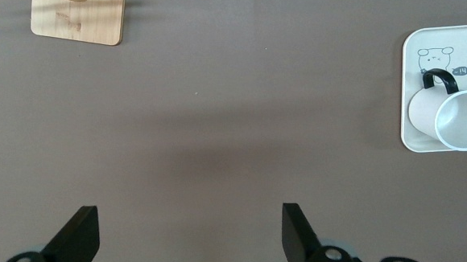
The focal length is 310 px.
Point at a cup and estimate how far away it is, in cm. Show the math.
Pixel: (437, 110)
Opposite edges: (437, 68), (437, 139)
Span in the image = 139 - 68 = 71 px
Real span: about 11.2 cm
Distance from the camera = focal length * real span / span in the image = 310 * 11.2 / 71 = 48.9 cm
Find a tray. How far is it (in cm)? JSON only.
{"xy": [430, 48], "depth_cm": 53.0}
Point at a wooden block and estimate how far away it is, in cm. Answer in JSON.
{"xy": [93, 20], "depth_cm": 54.4}
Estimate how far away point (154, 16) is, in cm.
54.5
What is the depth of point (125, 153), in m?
0.587
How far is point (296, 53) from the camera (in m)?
0.544
